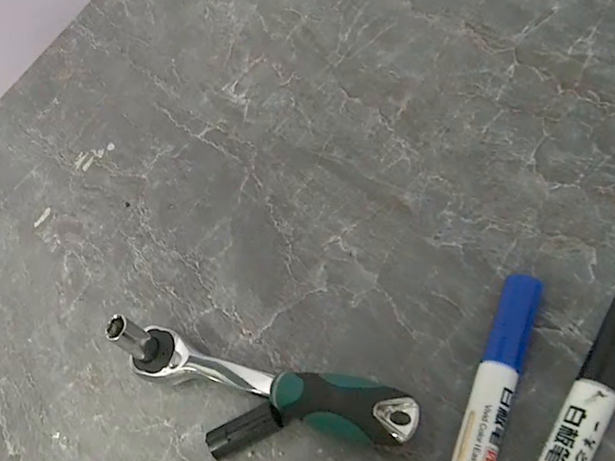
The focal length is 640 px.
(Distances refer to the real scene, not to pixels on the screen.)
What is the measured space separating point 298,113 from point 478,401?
0.607 feet

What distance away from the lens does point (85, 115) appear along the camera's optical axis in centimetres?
46.7

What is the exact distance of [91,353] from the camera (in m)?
0.36

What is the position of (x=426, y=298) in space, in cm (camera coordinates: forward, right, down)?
(29.3, 4.8, 2.9)

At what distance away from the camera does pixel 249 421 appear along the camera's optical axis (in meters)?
0.28

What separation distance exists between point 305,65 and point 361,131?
0.06 m

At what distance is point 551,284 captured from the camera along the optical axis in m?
0.28

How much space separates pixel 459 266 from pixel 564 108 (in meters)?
0.08

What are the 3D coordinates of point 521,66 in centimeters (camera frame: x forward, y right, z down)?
(32.9, 9.1, -6.7)

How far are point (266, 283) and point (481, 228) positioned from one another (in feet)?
0.33

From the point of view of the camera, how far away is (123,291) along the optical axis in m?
0.37

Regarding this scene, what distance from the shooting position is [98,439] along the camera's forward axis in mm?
327

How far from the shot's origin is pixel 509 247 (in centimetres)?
29.0

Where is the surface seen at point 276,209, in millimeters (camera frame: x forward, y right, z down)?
(349, -19, -9)

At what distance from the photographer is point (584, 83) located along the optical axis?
312 millimetres

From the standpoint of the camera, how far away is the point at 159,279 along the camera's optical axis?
362 mm

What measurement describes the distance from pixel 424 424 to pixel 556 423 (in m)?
0.05

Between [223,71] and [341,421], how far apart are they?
23.8 centimetres
